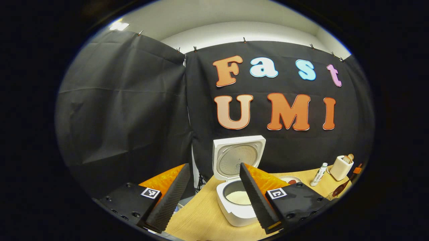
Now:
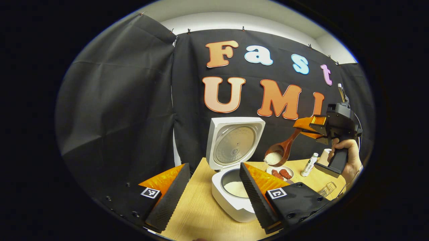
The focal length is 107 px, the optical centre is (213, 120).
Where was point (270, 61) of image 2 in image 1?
[276, 73]
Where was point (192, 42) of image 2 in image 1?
[200, 60]
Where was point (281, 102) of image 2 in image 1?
[290, 114]
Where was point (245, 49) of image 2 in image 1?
[250, 63]
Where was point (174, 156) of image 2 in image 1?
[193, 169]
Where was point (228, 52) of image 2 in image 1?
[234, 68]
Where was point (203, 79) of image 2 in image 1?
[215, 99]
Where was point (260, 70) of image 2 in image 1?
[266, 84]
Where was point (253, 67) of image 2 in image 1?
[259, 81]
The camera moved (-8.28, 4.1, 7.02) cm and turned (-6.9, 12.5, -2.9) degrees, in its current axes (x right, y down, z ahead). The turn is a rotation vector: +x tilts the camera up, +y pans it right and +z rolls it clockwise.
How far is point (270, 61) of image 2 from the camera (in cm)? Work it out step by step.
Same point in image 1: (276, 73)
Lens distortion: too large to triangulate
Estimated depth ≈ 61.2 cm
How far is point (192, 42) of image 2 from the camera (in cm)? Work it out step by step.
Same point in image 1: (200, 60)
Lens distortion: too large to triangulate
Estimated depth ≈ 70.3 cm
